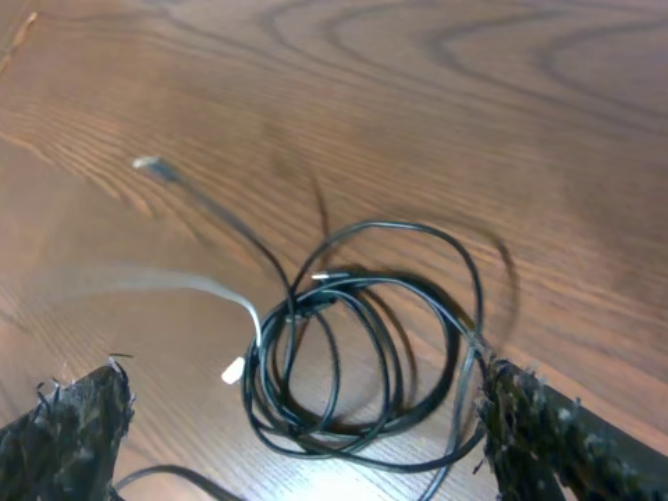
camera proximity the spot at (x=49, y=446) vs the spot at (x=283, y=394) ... The spot at (x=49, y=446).
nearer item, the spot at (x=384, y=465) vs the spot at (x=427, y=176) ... The spot at (x=384, y=465).
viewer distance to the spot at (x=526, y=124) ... 34.3 cm.
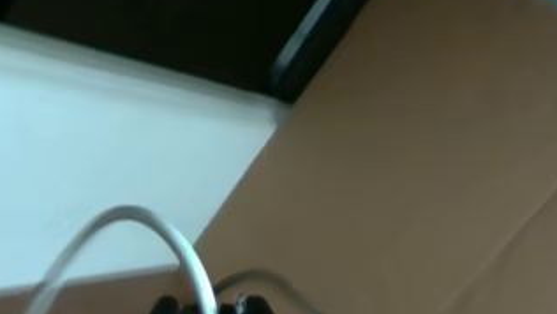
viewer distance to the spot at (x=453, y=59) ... 92.4 cm.
